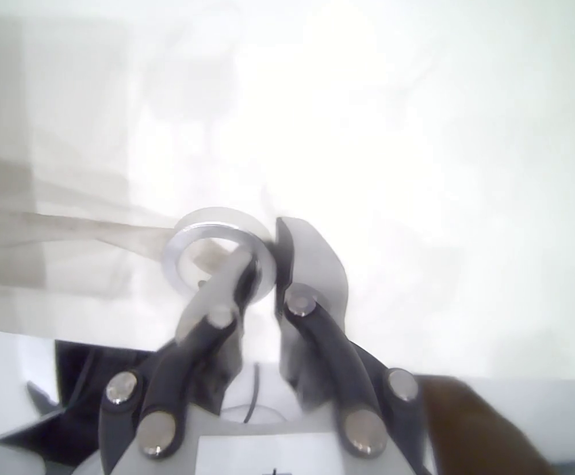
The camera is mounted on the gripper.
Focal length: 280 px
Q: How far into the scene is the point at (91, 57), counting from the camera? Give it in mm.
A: 190mm
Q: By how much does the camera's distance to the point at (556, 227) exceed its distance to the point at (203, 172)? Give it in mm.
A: 39mm
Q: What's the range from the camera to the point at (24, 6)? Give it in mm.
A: 174mm
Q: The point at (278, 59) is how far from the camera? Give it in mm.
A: 202mm
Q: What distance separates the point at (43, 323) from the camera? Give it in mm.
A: 256mm
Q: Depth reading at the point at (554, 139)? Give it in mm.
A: 235mm
